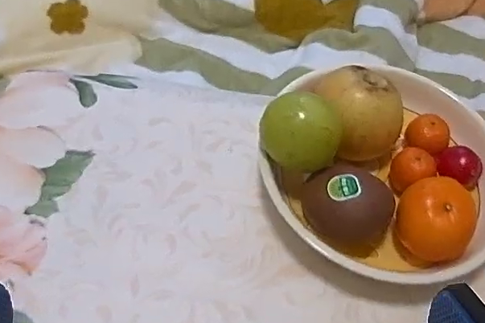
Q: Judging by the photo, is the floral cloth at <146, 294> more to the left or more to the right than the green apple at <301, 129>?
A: Left
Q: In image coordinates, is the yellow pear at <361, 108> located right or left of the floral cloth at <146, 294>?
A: Right
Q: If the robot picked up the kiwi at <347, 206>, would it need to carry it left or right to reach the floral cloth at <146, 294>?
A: Left
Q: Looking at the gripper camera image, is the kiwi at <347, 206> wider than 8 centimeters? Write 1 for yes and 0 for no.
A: 0
